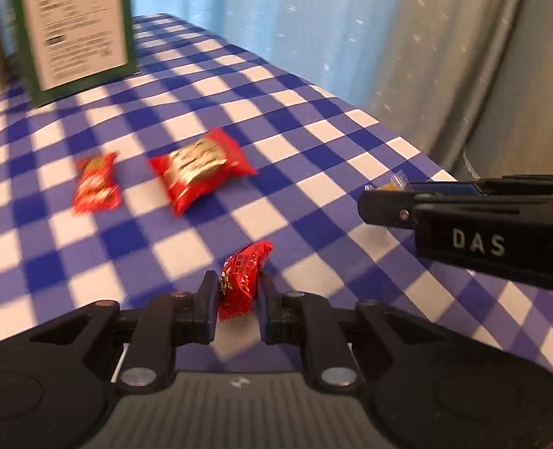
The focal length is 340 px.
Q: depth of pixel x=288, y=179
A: approx. 25.0 centimetres
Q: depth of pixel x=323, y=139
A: approx. 28.9 centimetres
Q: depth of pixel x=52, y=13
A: approx. 21.7 centimetres
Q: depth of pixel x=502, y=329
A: approx. 18.5 centimetres
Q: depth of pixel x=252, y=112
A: approx. 29.5 centimetres
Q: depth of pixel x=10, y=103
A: approx. 26.5 centimetres
